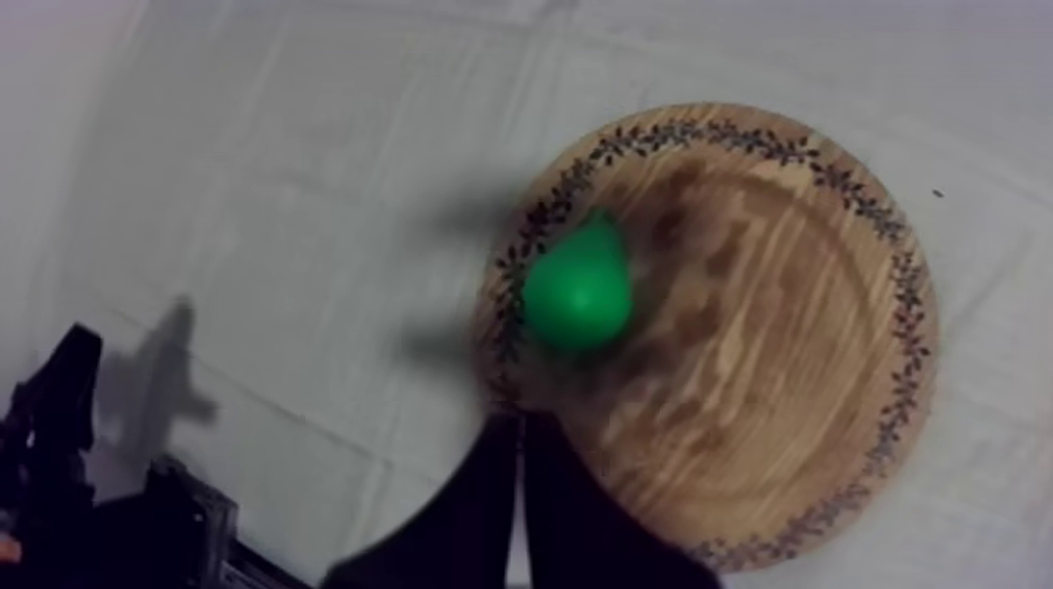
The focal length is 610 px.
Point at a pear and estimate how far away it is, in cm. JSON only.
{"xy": [575, 285], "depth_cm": 34.0}
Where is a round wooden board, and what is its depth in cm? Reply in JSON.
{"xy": [743, 415], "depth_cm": 37.0}
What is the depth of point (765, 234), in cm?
37.7
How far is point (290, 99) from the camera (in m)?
0.452
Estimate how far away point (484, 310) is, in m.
0.399
